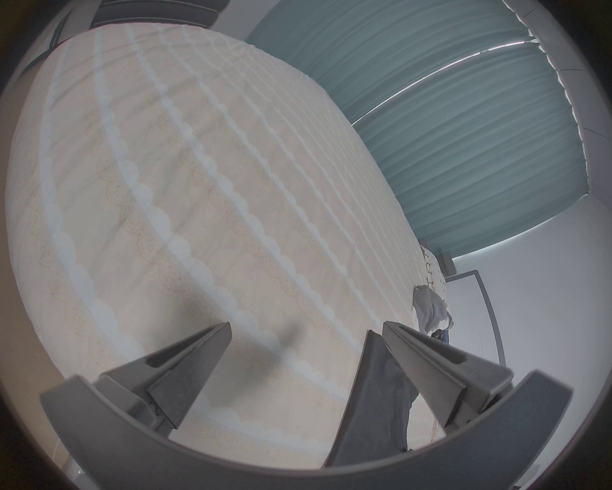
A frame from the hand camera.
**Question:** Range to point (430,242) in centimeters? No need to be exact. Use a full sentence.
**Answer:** The distance from the camera to point (430,242) comes out to 153 cm.

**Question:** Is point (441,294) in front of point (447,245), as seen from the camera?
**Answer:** yes

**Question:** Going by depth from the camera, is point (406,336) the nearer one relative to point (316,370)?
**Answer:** yes

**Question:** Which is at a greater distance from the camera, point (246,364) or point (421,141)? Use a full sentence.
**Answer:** Comparing how far point (246,364) and point (421,141) are from the camera, the farther is point (421,141).

